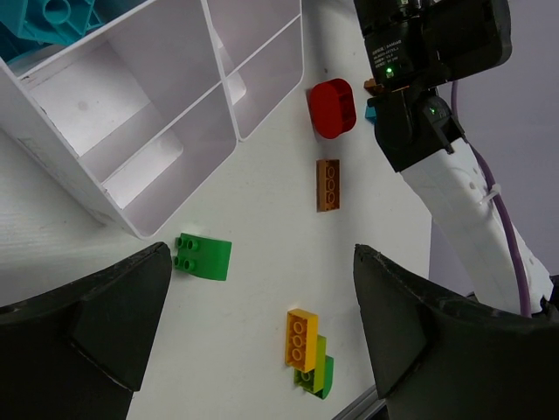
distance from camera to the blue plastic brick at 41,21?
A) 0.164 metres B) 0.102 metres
A) 0.164 metres
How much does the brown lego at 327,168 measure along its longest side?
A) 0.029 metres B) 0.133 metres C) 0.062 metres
C) 0.062 metres
